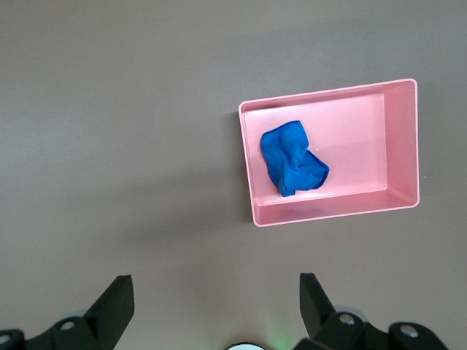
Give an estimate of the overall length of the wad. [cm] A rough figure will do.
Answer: 15 centimeters.
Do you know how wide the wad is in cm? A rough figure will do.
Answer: 9 centimeters.
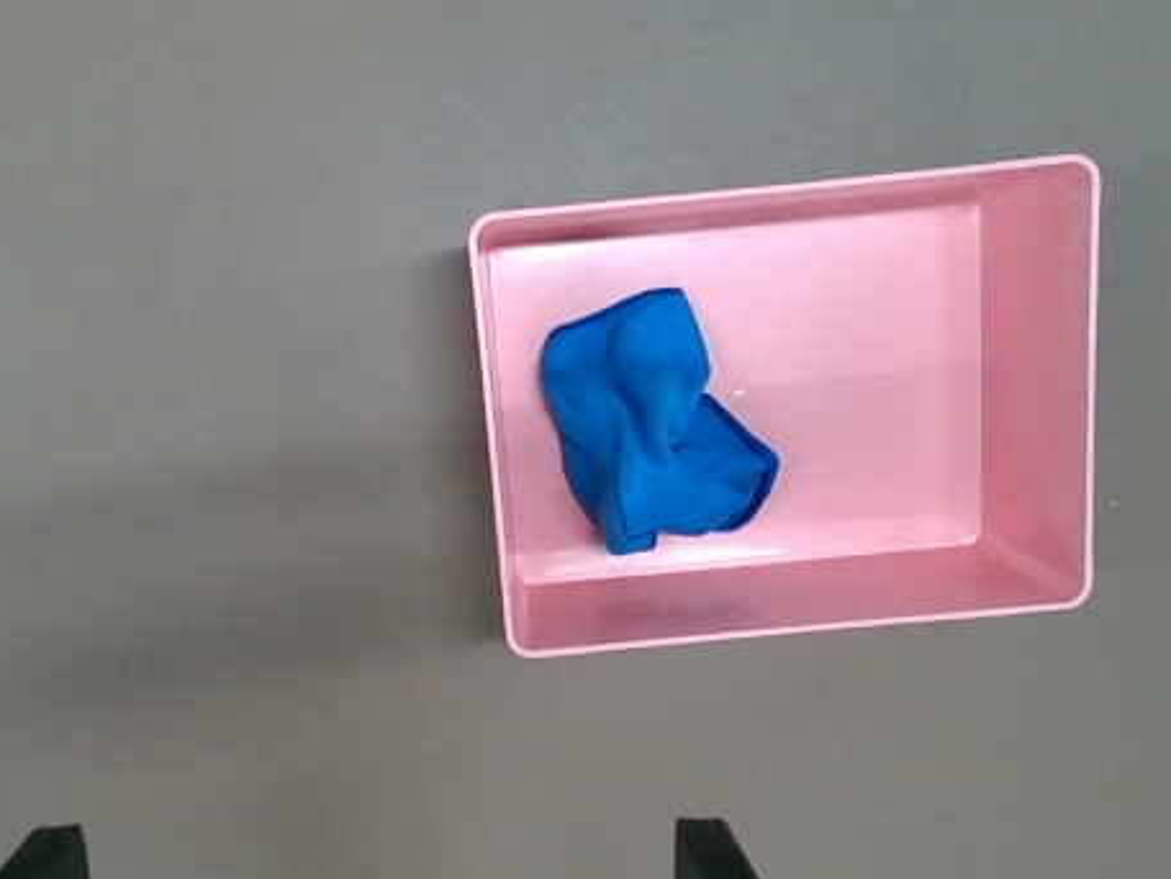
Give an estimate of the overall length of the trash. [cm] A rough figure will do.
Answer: 15 centimeters.
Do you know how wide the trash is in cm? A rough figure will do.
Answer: 10 centimeters.
